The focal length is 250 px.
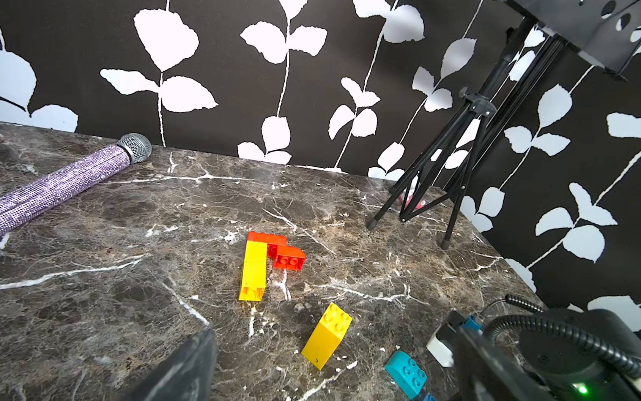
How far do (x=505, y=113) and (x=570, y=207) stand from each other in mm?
314

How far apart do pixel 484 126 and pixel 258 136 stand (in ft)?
1.644

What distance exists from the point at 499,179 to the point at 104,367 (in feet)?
3.194

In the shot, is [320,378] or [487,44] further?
[487,44]

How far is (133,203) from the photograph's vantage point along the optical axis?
427 millimetres

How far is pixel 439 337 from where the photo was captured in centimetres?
28.1

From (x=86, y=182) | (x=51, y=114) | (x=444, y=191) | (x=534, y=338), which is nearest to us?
(x=534, y=338)

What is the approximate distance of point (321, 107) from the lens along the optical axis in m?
0.635

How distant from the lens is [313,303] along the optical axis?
400mm

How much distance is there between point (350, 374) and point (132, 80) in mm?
612

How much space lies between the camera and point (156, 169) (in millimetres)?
502

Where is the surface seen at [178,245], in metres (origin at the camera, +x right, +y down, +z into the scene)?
(-0.215, 0.064, 0.399)

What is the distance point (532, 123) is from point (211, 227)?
885mm

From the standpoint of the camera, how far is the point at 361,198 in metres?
0.675

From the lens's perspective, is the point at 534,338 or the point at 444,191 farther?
the point at 444,191

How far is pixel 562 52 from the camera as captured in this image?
0.659 metres

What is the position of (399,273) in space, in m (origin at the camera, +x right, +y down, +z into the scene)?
(0.160, 0.138, 0.512)

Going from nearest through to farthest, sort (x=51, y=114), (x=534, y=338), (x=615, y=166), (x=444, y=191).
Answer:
(x=534, y=338), (x=51, y=114), (x=615, y=166), (x=444, y=191)

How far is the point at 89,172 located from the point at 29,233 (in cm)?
10.2

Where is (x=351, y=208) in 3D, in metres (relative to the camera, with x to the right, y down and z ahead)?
(0.078, 0.018, 0.624)

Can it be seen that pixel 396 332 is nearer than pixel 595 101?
Yes

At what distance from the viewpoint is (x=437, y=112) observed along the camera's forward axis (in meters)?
0.726

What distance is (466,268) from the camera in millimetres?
599
